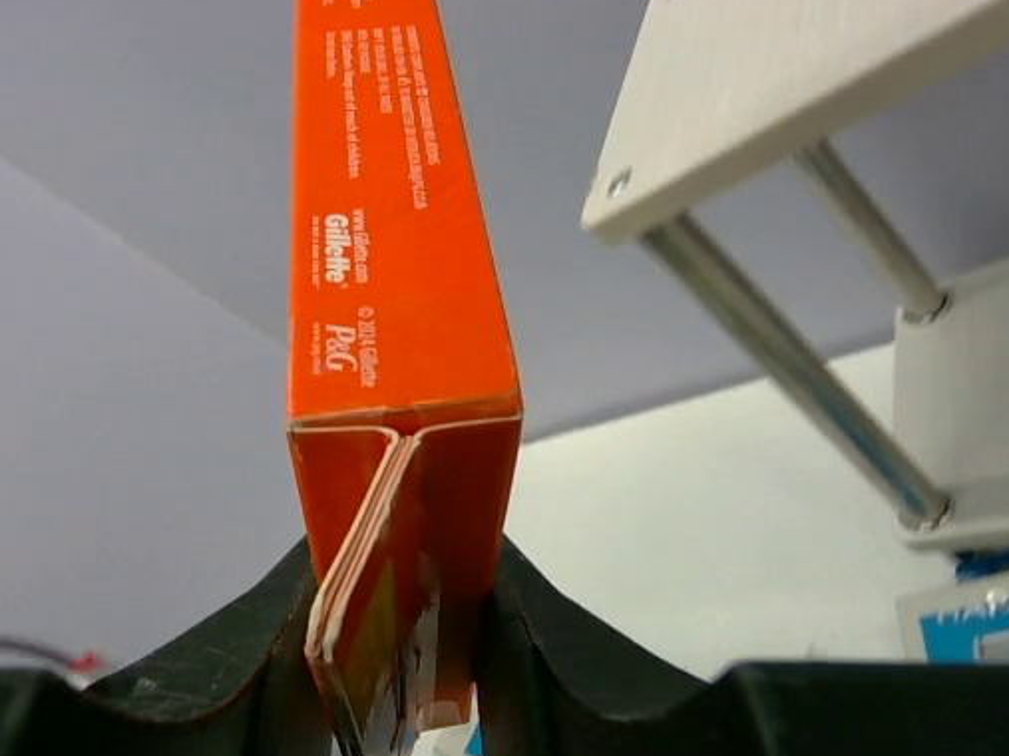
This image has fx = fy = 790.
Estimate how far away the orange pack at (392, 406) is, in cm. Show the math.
True size ≈ 2.4 cm
Endpoints: (289, 406), (520, 406)
Size in the image = 520 - 289 = 231 px
Depth = focal length × true size / size in the image = 790 × 2.4 / 231 = 8.2 cm
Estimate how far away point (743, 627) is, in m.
0.574
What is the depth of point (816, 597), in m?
0.542
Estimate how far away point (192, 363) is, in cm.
86.7
